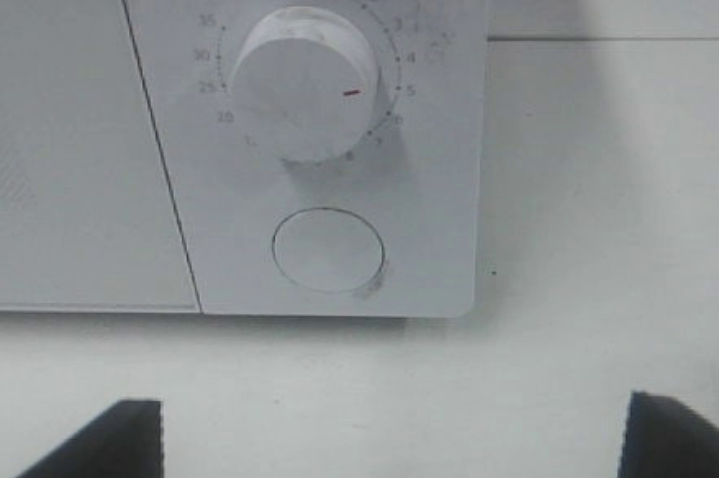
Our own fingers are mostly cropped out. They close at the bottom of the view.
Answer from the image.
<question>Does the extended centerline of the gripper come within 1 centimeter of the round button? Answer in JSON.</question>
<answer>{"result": false}</answer>
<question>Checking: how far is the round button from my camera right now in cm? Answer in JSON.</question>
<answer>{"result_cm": 25.6}</answer>
